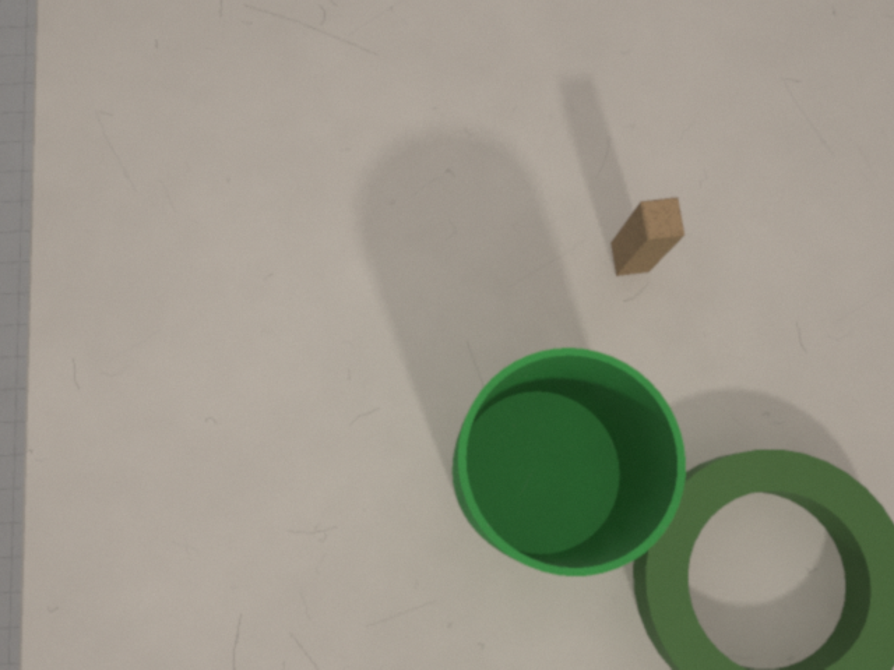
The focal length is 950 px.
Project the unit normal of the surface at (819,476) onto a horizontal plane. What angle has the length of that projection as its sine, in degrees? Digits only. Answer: 0
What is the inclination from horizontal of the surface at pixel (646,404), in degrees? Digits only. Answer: 90
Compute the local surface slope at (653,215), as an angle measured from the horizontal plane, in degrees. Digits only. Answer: 1
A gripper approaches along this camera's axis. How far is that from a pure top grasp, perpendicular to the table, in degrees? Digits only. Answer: 11
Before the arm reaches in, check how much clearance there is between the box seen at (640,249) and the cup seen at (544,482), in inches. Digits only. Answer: 2.3
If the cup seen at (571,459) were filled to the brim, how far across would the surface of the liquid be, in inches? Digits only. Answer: 3.0
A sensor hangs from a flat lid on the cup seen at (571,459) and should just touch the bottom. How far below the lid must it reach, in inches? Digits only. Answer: 3.5
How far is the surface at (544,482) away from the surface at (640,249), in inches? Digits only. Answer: 4.4
